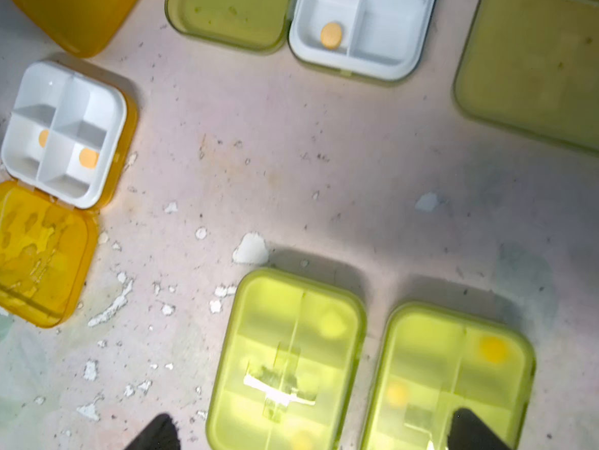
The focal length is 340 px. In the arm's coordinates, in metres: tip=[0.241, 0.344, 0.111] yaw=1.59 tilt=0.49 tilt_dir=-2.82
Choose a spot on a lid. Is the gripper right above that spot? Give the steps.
Lid: pixel (295, 334)
Going straight down, the gripper lands at: (329, 336)
Error right in the image ≈ -0.017 m
Error up in the image ≈ -0.001 m
Image right, in the arm's axes = (cos(yaw), sin(yaw)) = (cos(1.59), sin(1.59)) = (-0.019, 1.000)
Image up, in the arm's axes = (-sin(yaw), cos(yaw)) = (-1.000, -0.019)
Move = error right × image right + error up × image up = -0.017 × (-0.019, 1.000) + (-0.001) × (-1.000, -0.019) = (0.001, -0.017) m
Goal = tip + move = (0.241, 0.344) + (0.001, -0.017) = (0.242, 0.327) m
Distance to move = √(0.001² + (-0.017)²) = 0.017 m
Lined up (within 0.02 m)? 0.017 < 0.02, so yes
